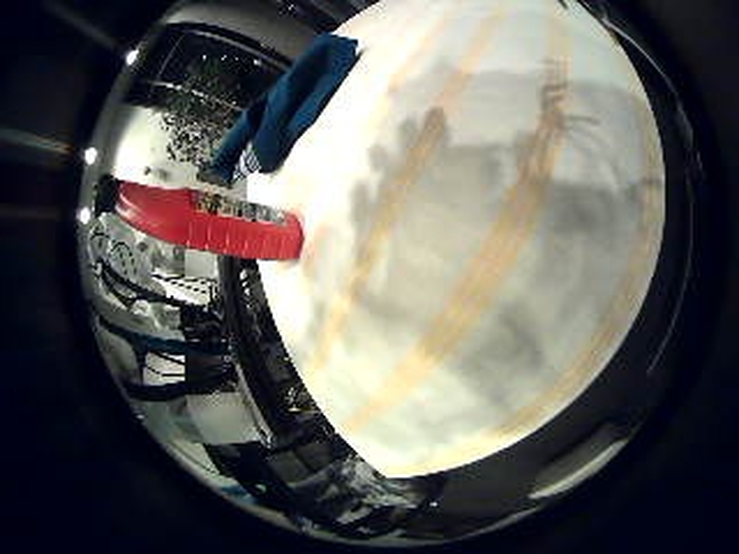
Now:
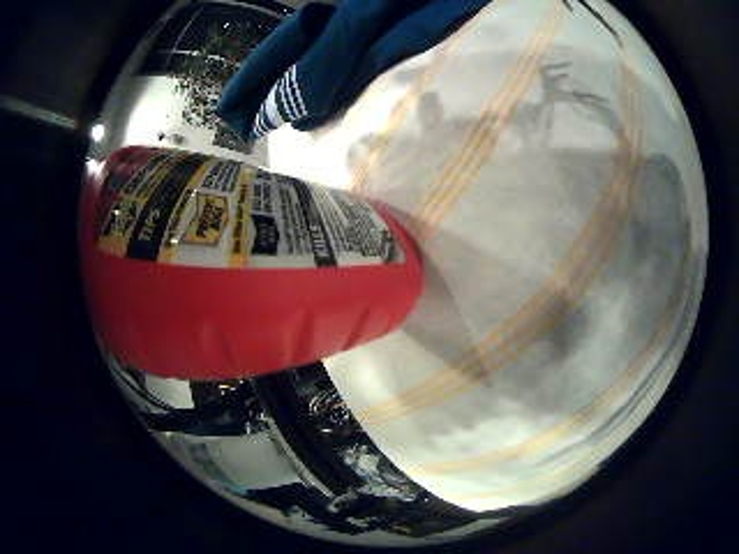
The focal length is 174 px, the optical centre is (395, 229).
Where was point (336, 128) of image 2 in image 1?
[280, 173]
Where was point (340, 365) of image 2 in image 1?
[276, 305]
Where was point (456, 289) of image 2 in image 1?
[303, 236]
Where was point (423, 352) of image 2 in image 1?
[296, 270]
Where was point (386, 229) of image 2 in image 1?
[281, 217]
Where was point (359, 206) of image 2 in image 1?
[272, 209]
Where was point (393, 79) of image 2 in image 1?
[301, 143]
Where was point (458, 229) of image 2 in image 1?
[305, 212]
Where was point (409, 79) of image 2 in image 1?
[305, 143]
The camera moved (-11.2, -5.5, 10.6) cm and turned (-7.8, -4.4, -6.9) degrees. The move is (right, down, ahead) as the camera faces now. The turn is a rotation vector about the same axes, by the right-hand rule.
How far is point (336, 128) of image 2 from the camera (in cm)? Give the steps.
Match in image 1: (280, 173)
Lens distortion: too large to triangulate
Depth by eye ~ 16.9 cm
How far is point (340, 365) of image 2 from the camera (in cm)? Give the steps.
Match in image 1: (276, 305)
Lens distortion: too large to triangulate
Depth by eye ~ 11.6 cm
